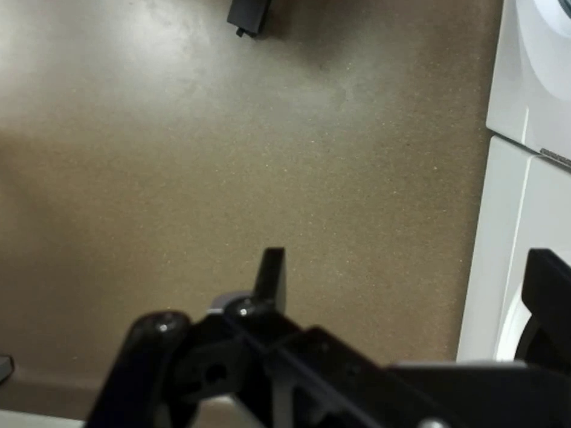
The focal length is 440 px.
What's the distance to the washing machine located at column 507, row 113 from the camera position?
31 in.
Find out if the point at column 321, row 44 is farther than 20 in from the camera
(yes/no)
Yes.
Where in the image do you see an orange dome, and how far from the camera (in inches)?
I can't see the orange dome here.
